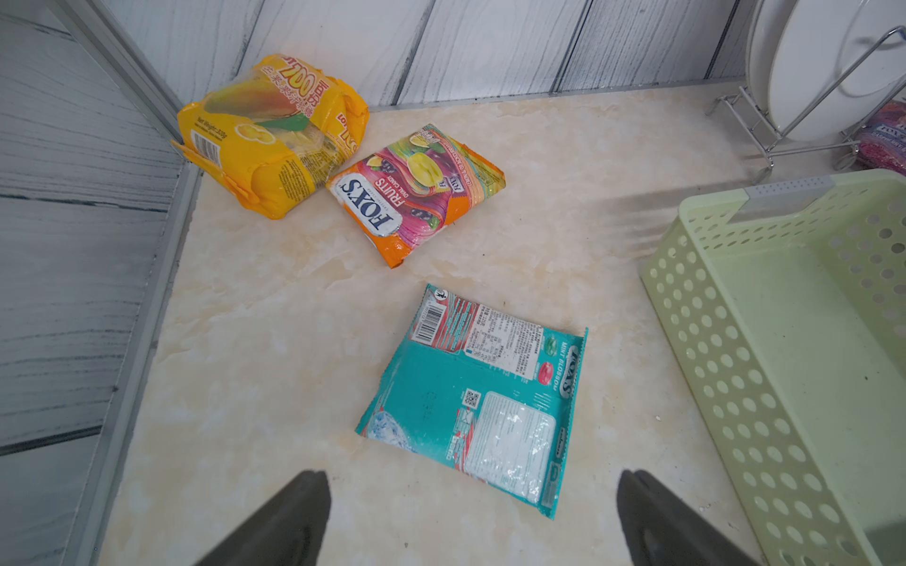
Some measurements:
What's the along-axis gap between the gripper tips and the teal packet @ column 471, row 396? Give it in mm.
About 130 millimetres.
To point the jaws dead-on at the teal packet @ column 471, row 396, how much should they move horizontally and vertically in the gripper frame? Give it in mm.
6 millimetres to the right; 91 millimetres down.
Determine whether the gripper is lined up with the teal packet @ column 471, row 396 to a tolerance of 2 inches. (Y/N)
N
